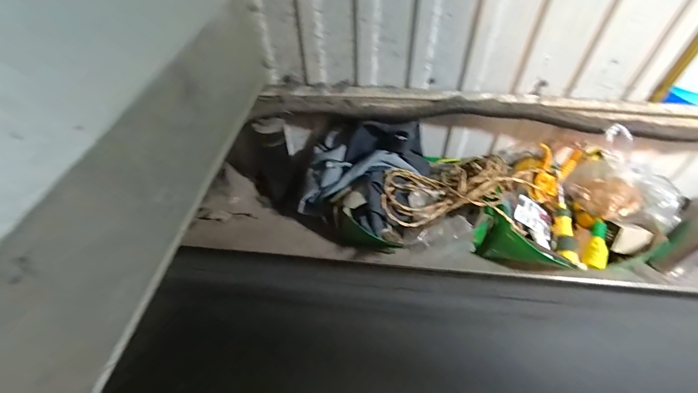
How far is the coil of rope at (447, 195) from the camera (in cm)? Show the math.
Edge pixels: (380, 201), (530, 180)
True size ≈ 33.9 cm
Size in the image = √((530 - 380)² + (201 - 180)²) = 151 px
Focal length ≈ 340 px
Depth = focal length × true size / size in the image = 340 × 33.9 / 151 = 76.3 cm
